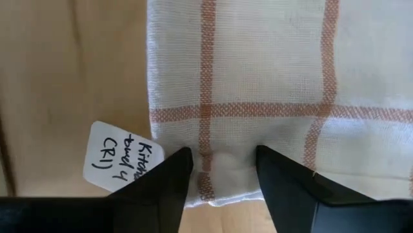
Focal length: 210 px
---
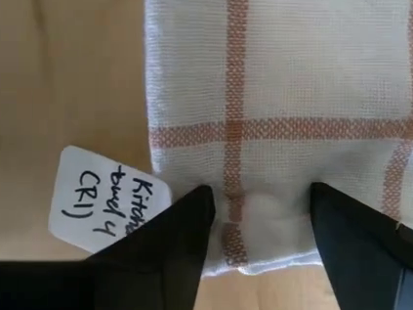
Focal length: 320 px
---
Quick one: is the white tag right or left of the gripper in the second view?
left
